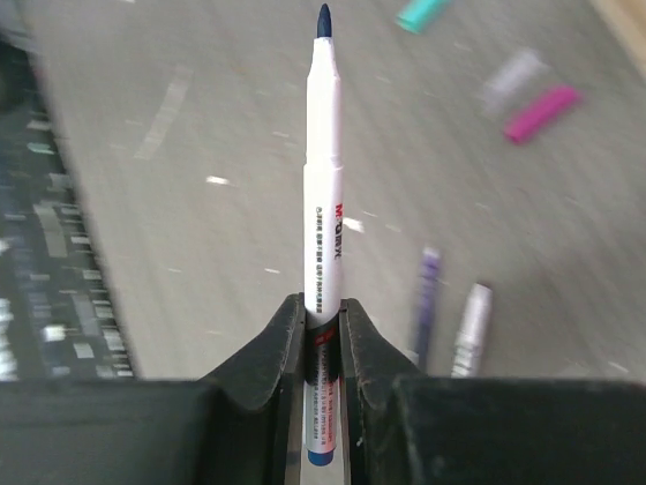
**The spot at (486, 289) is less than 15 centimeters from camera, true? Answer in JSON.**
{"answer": false}

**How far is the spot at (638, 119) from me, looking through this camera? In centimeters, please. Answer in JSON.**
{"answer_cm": 24.9}

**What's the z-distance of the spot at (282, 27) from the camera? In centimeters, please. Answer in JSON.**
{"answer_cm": 32.7}

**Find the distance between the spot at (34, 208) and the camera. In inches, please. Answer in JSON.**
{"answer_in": 15.0}

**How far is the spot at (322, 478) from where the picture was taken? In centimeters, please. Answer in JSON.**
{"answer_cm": 28.1}

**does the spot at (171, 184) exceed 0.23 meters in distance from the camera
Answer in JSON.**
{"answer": true}

